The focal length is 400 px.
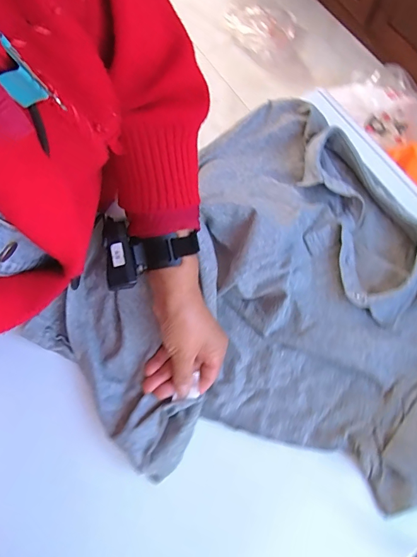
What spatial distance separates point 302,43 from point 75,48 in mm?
1685

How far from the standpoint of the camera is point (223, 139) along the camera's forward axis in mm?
586

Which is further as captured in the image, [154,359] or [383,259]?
[383,259]

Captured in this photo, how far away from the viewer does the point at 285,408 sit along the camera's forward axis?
1.569 feet

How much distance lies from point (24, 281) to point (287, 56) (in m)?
1.649

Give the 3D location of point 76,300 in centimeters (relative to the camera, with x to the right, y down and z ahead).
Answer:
(-16.1, 2.6, 49.8)

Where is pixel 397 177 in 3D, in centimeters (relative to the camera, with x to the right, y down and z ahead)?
(28.3, -15.1, 57.0)

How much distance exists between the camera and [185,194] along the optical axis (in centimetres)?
40.4

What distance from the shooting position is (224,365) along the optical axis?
488 millimetres

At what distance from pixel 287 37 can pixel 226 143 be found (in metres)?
1.340

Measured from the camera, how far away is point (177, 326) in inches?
16.65

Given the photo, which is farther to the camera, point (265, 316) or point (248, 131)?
point (248, 131)

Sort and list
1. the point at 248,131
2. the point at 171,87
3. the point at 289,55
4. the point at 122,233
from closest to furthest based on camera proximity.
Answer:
the point at 171,87
the point at 122,233
the point at 248,131
the point at 289,55

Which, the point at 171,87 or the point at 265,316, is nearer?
the point at 171,87

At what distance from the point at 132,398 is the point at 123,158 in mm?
265

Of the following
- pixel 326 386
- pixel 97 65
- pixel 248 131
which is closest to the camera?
pixel 97 65

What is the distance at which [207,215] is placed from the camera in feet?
1.538

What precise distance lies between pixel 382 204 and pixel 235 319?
26.5 cm

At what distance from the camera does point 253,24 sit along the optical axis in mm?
1554

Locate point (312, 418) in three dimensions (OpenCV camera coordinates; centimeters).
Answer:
(12.2, 16.2, 47.7)

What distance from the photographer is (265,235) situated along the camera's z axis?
46.3cm

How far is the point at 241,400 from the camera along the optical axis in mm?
482

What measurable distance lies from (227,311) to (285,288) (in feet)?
0.270
